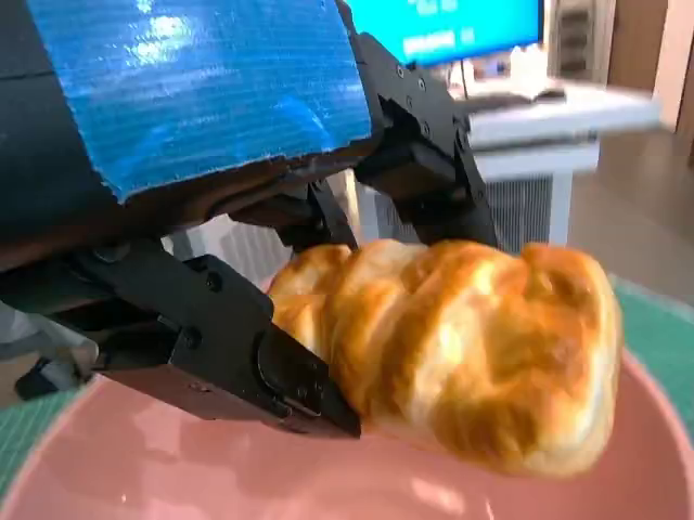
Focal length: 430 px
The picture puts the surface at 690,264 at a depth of one thousand six hundred forty-seven millimetres.
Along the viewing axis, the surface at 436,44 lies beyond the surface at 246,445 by eight hundred thirty-one millimetres.
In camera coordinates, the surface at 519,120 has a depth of nine hundred six millimetres.
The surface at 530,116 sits nine hundred nineteen millimetres from the camera.
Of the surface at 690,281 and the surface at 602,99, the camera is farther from the surface at 690,281.
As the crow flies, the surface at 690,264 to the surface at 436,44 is one thousand three hundred ninety-three millimetres.
